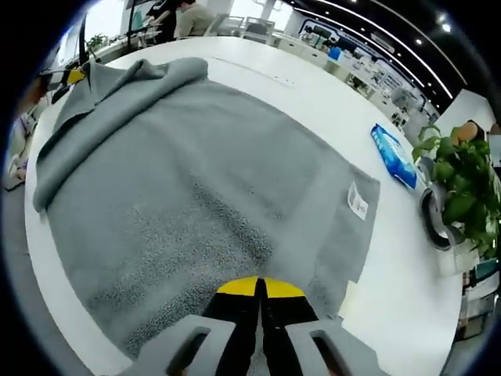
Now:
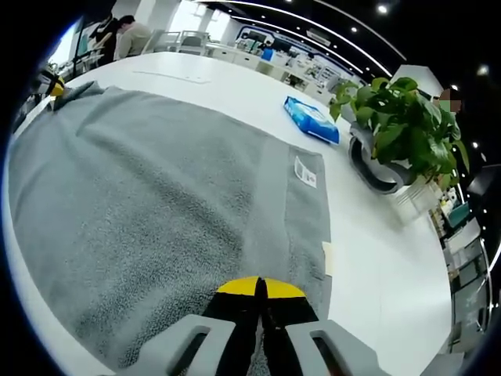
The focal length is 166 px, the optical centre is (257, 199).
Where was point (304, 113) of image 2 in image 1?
[393, 153]
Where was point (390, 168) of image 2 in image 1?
[448, 229]
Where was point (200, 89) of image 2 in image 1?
[296, 100]
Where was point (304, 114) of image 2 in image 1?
[393, 154]
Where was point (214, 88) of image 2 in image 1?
[309, 99]
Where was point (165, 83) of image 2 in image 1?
[255, 82]
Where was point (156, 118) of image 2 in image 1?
[266, 141]
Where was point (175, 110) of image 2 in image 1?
[284, 132]
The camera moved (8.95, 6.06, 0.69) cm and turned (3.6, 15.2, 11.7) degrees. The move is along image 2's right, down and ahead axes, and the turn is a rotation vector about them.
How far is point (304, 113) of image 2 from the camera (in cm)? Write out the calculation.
Match in image 1: (393, 153)
Lens distortion: too large to triangulate
Depth by eye ≈ 33.1 cm
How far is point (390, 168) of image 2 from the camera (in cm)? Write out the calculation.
Match in image 1: (448, 229)
Lens distortion: too large to triangulate
Depth by eye ≈ 24.4 cm
